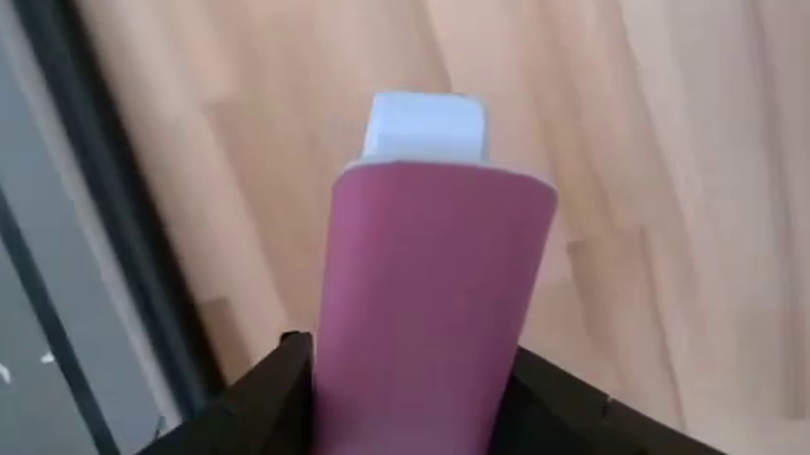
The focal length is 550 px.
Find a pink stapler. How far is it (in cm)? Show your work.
Location: (420, 319)
Edge pixels: (320, 323), (517, 344)
Size in the image = √((517 − 320)² + (344 − 323)²) = 198 px
Physical size ≈ 2.9 cm
Depth = focal length × physical size / size in the image = 550 × 2.9 / 198 = 8.1 cm
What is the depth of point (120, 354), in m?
0.25
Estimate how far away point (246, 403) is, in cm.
7.4
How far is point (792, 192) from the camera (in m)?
0.16
